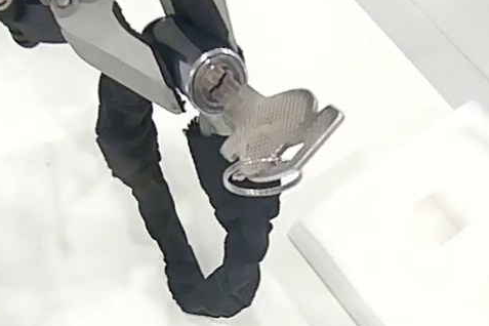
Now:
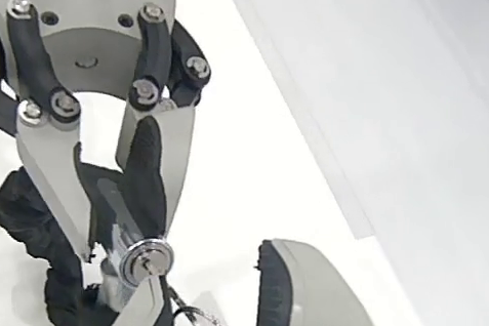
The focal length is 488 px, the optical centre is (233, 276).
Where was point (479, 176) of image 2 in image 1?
out of view
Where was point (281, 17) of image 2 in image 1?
out of view
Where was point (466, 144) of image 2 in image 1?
out of view
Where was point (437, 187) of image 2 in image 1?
out of view
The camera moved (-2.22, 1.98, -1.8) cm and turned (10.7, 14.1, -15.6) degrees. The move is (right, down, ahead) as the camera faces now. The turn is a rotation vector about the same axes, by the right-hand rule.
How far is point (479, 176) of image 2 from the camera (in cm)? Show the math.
Same point in image 1: out of view, so can't triangulate
Estimated depth ≈ 171.9 cm
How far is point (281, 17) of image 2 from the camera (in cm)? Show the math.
Same point in image 1: out of view, so can't triangulate
Estimated depth ≈ 165.3 cm
